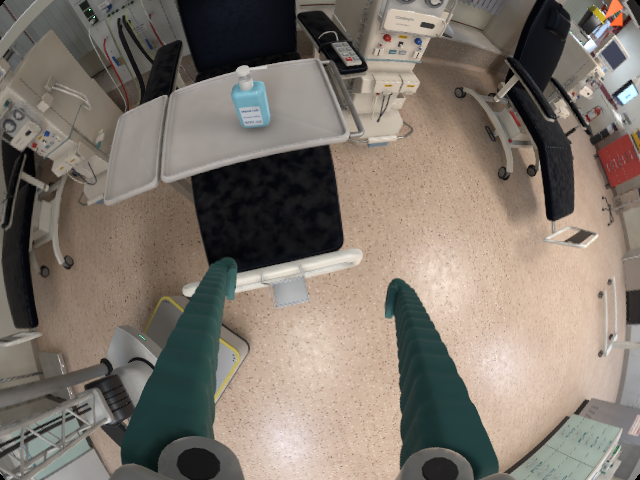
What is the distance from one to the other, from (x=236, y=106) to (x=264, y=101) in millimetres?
65

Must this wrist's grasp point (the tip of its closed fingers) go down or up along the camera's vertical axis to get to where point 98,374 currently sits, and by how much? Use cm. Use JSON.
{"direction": "down", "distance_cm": 48.5}

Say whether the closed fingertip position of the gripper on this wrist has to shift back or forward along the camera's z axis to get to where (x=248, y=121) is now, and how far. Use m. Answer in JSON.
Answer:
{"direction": "forward", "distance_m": 0.220}

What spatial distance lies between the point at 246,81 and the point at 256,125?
0.141 m

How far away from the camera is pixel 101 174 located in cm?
125.4

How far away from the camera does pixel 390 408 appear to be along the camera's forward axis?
3.943 feet

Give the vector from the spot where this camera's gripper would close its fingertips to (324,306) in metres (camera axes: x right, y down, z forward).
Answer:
(0.036, 0.317, 1.019)

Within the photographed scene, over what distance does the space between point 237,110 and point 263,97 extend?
0.237 feet

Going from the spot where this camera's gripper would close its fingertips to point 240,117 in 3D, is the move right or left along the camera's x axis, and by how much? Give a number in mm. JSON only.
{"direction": "left", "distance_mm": 181}

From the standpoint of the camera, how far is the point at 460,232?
145.6cm

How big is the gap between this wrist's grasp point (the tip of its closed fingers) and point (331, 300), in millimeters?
1069

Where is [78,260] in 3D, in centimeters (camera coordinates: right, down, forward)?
(-199.6, 16.9, 124.4)

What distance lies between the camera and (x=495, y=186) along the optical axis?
156.1 centimetres

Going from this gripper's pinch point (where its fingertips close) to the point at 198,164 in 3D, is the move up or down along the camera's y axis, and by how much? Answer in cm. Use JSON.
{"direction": "up", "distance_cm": 25.0}

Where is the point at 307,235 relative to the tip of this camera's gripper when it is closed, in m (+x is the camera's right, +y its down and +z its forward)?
(-0.031, -0.075, 0.495)

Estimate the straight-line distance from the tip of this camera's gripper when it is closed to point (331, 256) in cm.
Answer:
21.0

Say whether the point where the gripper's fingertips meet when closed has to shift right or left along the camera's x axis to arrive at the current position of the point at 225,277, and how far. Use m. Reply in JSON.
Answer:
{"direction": "left", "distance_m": 0.085}

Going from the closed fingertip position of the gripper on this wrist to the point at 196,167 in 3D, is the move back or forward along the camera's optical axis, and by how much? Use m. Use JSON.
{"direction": "forward", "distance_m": 0.214}

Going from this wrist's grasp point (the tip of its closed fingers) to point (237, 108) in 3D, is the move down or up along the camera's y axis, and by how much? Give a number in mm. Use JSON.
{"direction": "up", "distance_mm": 361}

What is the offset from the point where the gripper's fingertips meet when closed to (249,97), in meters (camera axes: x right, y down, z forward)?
(-0.142, -0.367, 0.140)
